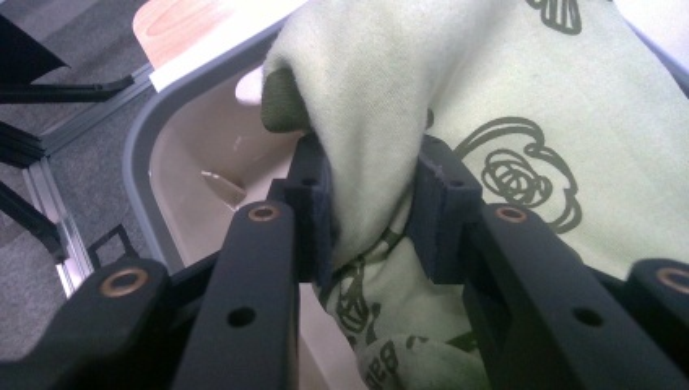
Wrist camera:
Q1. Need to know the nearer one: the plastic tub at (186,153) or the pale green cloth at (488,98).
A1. the pale green cloth

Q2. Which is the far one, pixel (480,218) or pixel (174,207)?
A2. pixel (174,207)

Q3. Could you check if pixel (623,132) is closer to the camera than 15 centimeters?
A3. yes

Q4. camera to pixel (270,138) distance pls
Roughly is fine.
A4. 21 centimeters

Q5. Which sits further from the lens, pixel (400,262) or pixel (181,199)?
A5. pixel (181,199)

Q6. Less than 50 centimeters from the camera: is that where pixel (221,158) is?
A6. yes

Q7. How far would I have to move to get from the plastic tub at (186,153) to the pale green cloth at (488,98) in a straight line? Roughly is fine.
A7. 14 centimeters

